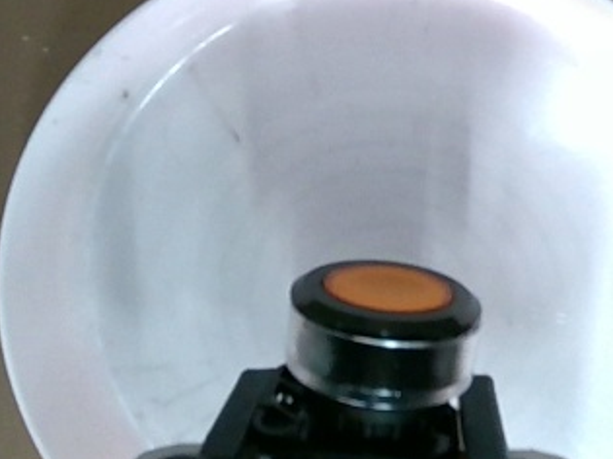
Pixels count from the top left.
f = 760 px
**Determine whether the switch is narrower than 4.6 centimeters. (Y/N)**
Y

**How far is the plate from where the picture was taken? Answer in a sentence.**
The distance from the camera to the plate is 17.9 centimeters.

